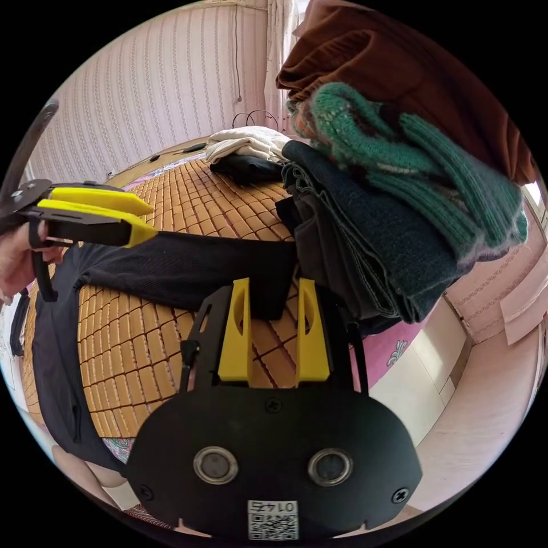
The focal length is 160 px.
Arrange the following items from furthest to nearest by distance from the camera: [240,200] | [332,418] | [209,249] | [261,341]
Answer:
[240,200] > [209,249] > [261,341] > [332,418]

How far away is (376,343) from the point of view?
137 mm

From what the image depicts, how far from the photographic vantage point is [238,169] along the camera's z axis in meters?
0.298

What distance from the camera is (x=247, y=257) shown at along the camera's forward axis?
17.0 centimetres

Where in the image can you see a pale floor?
(434, 365)

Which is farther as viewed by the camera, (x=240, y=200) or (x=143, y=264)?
(x=240, y=200)

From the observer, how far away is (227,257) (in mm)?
170

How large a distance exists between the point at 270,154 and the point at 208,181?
0.541 feet

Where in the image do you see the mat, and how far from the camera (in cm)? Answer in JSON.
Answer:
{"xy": [217, 193], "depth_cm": 26.7}

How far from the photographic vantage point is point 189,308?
0.452 ft

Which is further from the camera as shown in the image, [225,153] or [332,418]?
[225,153]

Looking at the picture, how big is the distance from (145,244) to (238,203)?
0.526 feet

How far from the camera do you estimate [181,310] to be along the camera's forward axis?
0.459 feet

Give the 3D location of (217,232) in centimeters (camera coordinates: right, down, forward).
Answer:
(-7.7, -6.5, 19.9)

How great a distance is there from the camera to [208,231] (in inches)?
7.89

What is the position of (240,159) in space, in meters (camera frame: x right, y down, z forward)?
(-0.080, -0.277, 0.300)

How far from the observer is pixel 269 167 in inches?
11.35

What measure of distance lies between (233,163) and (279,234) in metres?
0.267

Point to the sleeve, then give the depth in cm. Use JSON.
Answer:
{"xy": [182, 265], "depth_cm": 16.5}

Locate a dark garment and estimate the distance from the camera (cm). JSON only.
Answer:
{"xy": [246, 169], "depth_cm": 28.4}

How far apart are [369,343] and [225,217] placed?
23.9 centimetres
